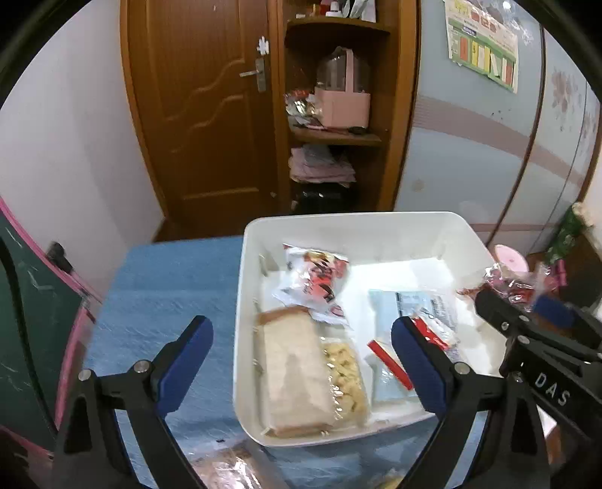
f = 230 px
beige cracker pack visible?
yes

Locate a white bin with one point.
(241,301)

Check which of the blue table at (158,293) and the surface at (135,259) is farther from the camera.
surface at (135,259)

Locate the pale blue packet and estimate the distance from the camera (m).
(410,309), 0.241 m

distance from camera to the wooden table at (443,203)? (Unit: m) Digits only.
not in the image

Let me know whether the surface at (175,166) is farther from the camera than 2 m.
no

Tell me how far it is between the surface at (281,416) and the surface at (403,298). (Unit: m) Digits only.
0.191

